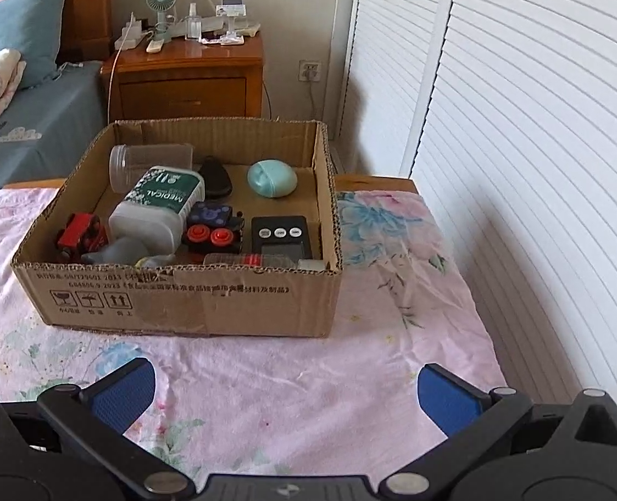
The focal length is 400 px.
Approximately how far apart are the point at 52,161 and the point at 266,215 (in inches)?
26.50

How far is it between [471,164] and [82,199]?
0.559 metres

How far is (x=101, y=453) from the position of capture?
0.058 metres

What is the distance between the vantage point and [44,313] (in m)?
0.287

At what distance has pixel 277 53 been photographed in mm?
1410

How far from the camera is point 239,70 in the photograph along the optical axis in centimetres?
106.4

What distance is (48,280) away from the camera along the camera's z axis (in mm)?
261

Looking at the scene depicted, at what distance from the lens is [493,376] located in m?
0.303

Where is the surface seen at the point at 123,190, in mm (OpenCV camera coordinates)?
(-196, -65, 402)

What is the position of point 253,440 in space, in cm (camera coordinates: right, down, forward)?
(-3.7, 12.9, 25.7)

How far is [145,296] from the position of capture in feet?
0.909

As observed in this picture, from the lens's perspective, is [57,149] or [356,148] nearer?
[57,149]

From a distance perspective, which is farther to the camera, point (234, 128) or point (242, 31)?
point (242, 31)

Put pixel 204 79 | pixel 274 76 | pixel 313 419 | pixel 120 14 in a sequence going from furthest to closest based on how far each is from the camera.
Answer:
1. pixel 274 76
2. pixel 120 14
3. pixel 204 79
4. pixel 313 419

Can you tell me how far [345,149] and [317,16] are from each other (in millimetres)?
522

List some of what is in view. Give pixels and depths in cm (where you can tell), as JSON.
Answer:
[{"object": "open cardboard box", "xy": [191, 296], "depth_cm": 28.0}, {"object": "red toy car", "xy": [81, 234], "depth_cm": 30.0}, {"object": "teal oval case", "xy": [271, 179], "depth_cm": 42.2}, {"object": "clear jar", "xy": [148, 162]}, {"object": "black timer", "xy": [282, 235], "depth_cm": 36.8}, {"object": "white bottle", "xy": [155, 211], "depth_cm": 33.0}]

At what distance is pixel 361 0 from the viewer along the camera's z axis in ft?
3.963

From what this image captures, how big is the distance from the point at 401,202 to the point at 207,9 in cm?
119.3
